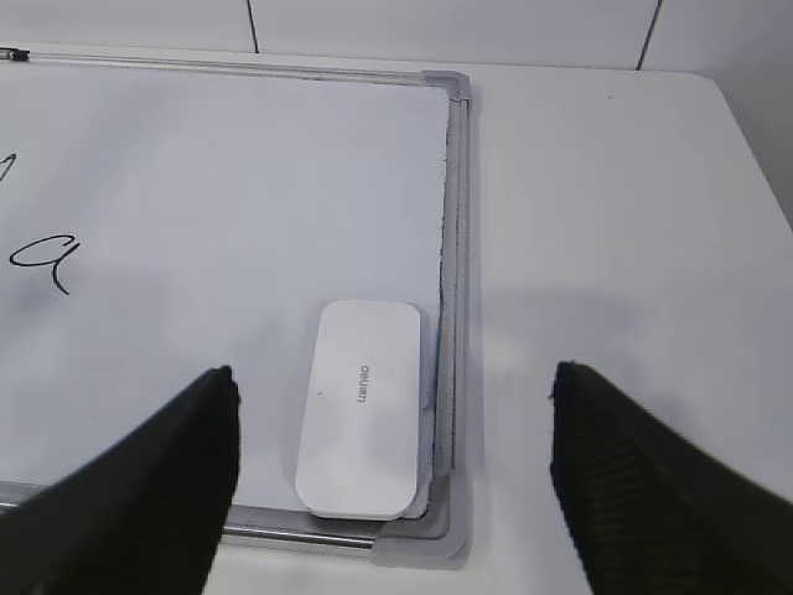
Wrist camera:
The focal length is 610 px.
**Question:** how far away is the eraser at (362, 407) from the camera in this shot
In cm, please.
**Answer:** The depth is 34.9 cm.

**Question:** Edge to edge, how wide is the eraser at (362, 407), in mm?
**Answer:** The eraser at (362, 407): about 64 mm.

